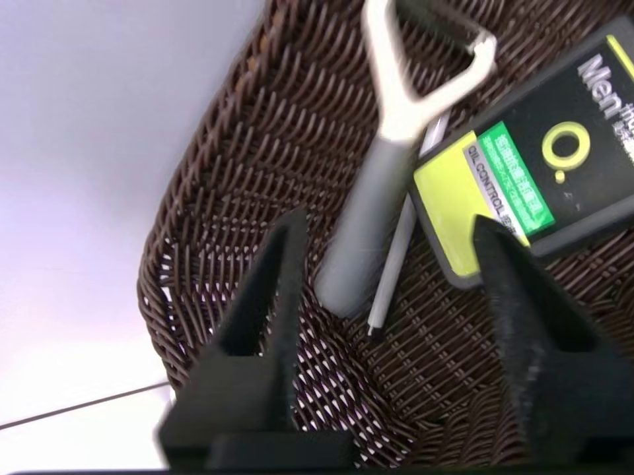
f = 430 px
> If you measured straight from point (x=134, y=47) to the slim white pen @ (x=395, y=263) with a ruler, what would you get?
around 15.3cm
> I'd like to know which is nearer the camera: point (x=212, y=43) or the slim white pen @ (x=395, y=263).
point (x=212, y=43)
> Guess how far point (x=6, y=204) is from the lens.
around 19.8cm
> I'd like the distance from the camera to point (x=26, y=306).
around 26.0cm
> Camera-wise, point (x=312, y=327) or point (x=134, y=47), which is closer?
point (x=134, y=47)
